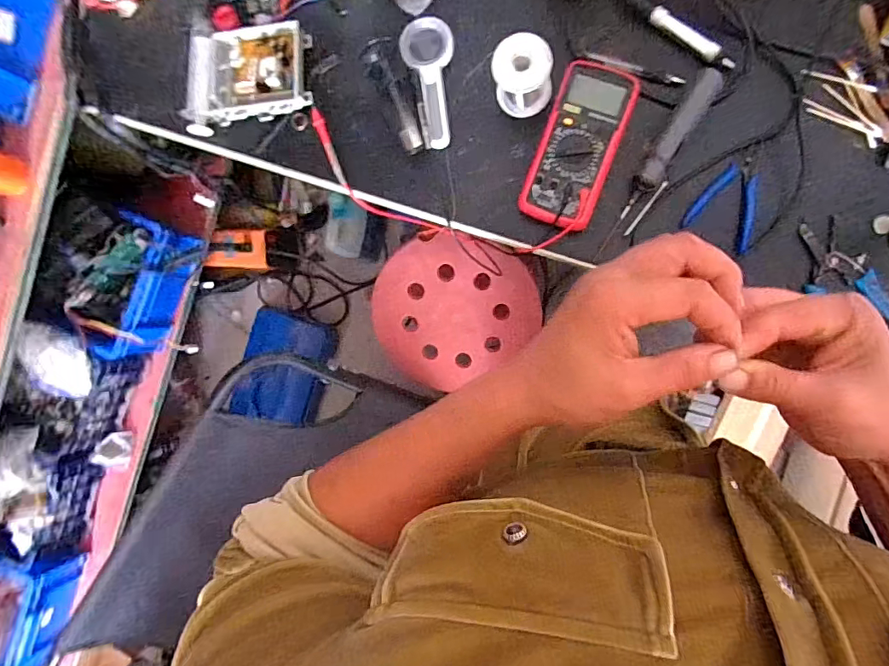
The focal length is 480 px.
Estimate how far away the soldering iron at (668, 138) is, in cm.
58.2
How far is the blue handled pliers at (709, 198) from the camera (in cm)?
59.1
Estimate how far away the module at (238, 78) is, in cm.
64.7
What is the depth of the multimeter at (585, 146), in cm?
59.7
